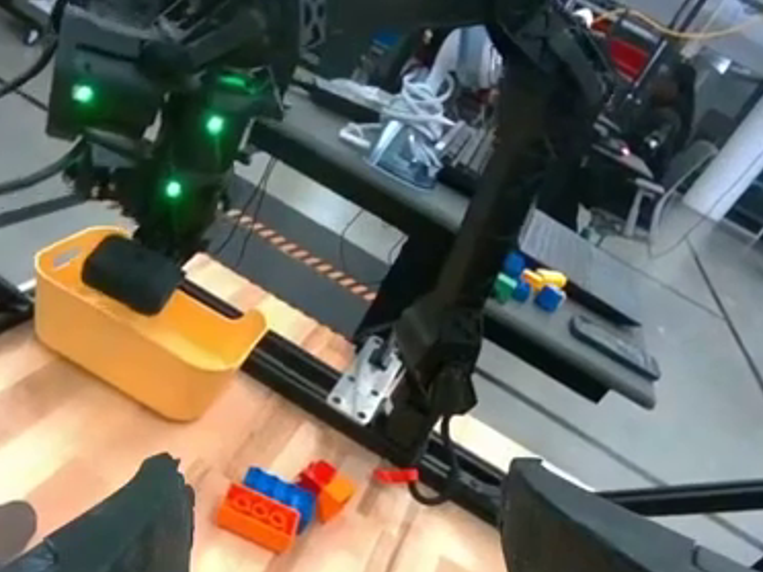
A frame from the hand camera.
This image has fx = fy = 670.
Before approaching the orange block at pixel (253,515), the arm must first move 0.040 metres to the left and 0.235 metres down.
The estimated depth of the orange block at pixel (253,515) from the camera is 0.534 metres.
